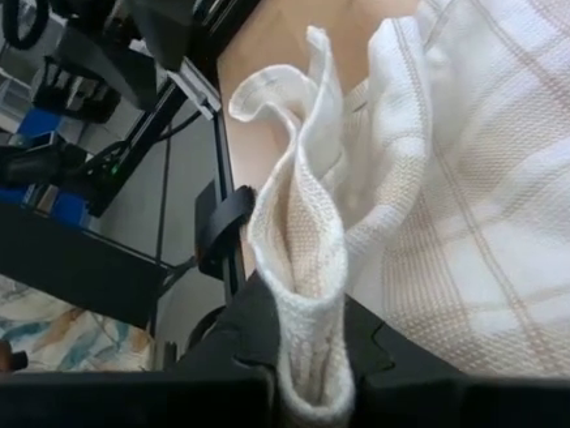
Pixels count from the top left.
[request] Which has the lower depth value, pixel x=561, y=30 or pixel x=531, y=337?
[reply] Pixel x=531, y=337, I think.
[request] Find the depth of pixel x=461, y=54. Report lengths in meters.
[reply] Approximately 0.149 meters.
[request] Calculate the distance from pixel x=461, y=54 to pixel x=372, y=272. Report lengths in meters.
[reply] roughly 0.081 meters
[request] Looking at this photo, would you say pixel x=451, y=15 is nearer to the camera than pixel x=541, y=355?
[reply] no
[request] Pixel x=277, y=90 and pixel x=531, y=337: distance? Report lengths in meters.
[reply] That's roughly 0.116 meters.
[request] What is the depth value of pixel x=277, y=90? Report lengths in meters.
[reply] It's 0.165 meters away.
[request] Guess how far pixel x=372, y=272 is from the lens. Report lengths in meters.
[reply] The camera is 0.133 meters from pixel x=372, y=272.
